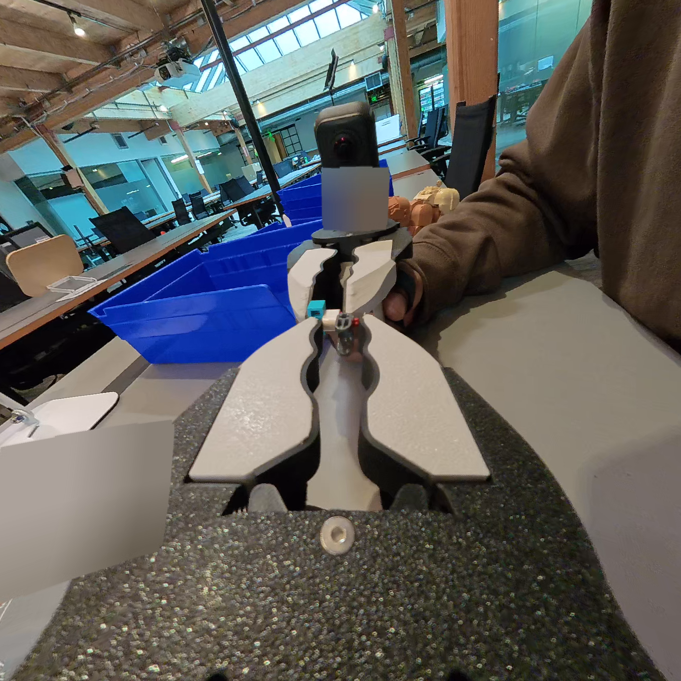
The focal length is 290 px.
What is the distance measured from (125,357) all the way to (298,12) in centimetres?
724.2

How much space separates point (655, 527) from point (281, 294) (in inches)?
18.63

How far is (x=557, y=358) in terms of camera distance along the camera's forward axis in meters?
0.230

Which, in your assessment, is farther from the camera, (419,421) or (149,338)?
(149,338)

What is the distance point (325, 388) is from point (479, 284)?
211 mm

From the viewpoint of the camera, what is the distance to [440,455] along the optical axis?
0.067 metres

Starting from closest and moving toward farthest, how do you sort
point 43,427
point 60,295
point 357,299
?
point 357,299 → point 43,427 → point 60,295

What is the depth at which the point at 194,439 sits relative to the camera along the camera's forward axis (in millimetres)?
71

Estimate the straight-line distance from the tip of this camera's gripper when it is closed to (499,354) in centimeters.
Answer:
17.8

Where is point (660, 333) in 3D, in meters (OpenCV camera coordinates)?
(0.244, -0.006, 0.218)

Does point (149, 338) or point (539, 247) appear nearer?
point (539, 247)

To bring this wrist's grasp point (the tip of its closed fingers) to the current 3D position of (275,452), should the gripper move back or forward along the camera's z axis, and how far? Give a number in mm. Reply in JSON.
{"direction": "back", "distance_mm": 76}

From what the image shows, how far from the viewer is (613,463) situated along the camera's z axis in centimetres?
16.2

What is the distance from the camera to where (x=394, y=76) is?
194.32 inches

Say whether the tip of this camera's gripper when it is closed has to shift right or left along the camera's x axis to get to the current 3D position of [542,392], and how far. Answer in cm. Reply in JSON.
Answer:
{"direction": "right", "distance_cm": 15.0}

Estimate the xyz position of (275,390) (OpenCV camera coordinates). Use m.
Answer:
(-0.020, 0.015, 0.086)

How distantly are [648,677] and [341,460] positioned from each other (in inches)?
7.15

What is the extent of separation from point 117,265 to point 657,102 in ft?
8.341

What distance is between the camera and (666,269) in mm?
188

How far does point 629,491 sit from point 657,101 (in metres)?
0.228

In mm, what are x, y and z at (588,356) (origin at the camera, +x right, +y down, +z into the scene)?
(194, 13, 224)

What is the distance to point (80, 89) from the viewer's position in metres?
4.872

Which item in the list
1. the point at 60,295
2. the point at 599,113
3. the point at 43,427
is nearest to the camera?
the point at 599,113

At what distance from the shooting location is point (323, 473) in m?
0.207

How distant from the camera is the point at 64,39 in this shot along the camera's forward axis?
3947 mm

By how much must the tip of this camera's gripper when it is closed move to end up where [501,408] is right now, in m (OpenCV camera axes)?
(0.119, 0.059, 0.065)

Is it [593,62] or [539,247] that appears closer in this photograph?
[593,62]
